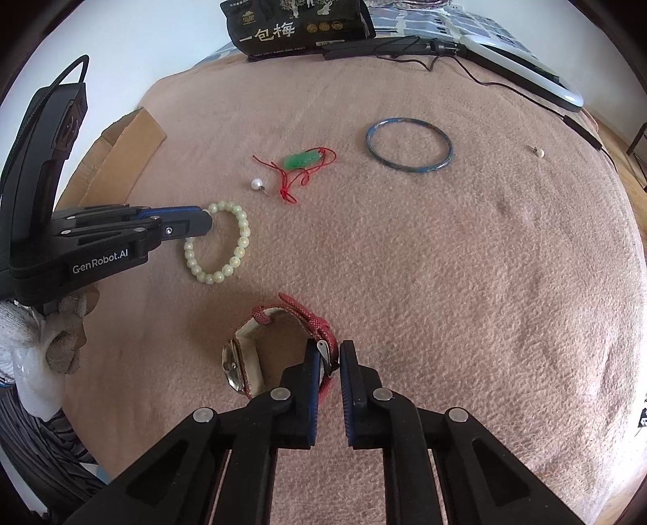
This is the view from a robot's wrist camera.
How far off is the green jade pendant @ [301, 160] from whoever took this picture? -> 17.9 cm
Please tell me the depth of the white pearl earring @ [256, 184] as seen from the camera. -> 17.3 cm
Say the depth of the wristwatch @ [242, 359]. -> 11.9 cm
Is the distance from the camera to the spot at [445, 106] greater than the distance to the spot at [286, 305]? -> yes
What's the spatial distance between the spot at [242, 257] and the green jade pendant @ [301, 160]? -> 8.9 cm
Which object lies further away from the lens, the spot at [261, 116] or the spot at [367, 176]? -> the spot at [261, 116]
